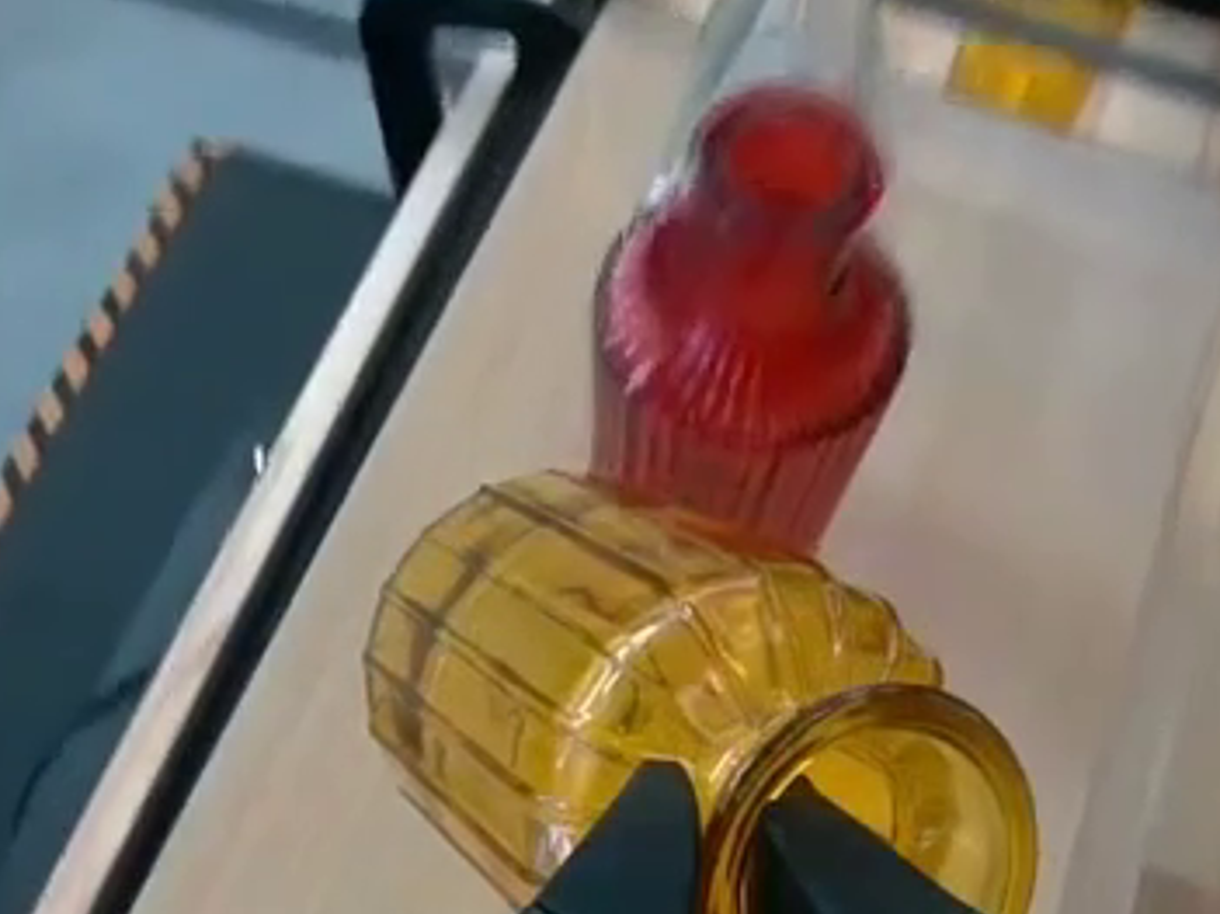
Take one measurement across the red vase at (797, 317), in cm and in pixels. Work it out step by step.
Real span ≈ 5.6 cm
Edge pixels: (613, 252), (905, 355)
Span in pixels = √((905 − 613)² + (355 − 252)²) = 310 px
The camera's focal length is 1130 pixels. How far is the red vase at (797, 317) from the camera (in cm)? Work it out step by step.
Distance from the camera = focal length × real span ÷ span in pixels = 1130 × 5.6 ÷ 310 = 20.4 cm
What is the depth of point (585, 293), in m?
0.307
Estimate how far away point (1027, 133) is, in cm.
32.6
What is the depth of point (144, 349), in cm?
142.4
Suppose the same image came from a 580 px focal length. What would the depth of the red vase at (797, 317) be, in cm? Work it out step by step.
Distance from the camera = focal length × real span ÷ span in pixels = 580 × 5.6 ÷ 310 = 10.5 cm
